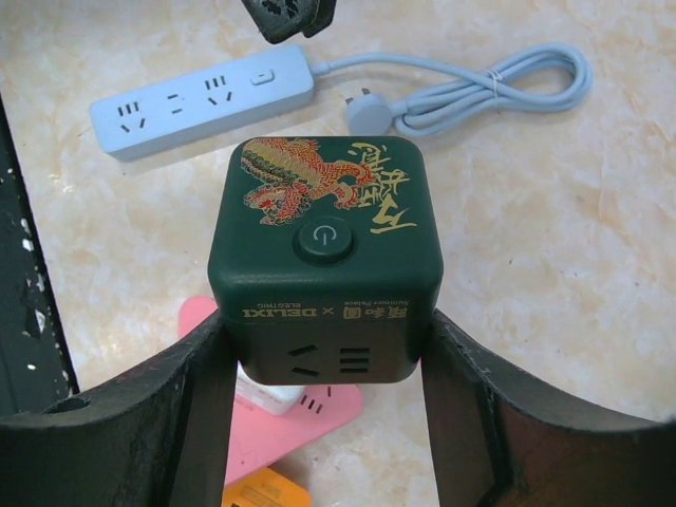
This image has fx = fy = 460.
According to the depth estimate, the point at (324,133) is 39 cm from the camera.
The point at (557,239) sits 38 cm from the camera.
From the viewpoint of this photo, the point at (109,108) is 35 cm away.
